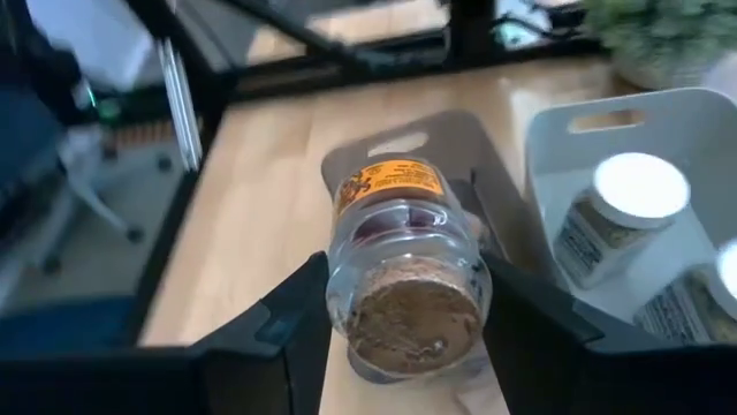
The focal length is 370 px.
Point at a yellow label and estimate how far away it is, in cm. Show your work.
Position in the image: (393, 173)
Edge pixels: (340, 191), (436, 173)
Span in the image = √((436 − 340)² + (191 − 173)²) = 98 px
Physical span ≈ 2.9 cm
Depth = focal length × physical span / span in the image = 370 × 2.9 / 98 = 10.9 cm
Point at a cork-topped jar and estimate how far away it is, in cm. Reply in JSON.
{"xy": [410, 281], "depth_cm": 7.9}
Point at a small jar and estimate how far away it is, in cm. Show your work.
Position in the image: (625, 209)
Edge pixels: (588, 188), (644, 244)
Span in the image = √((644 − 588)² + (244 − 188)²) = 79 px
Physical span ≈ 4.8 cm
Depth = focal length × physical span / span in the image = 370 × 4.8 / 79 = 22.5 cm
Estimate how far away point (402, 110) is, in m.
0.457
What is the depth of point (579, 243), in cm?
25.5
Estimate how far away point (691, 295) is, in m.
0.202
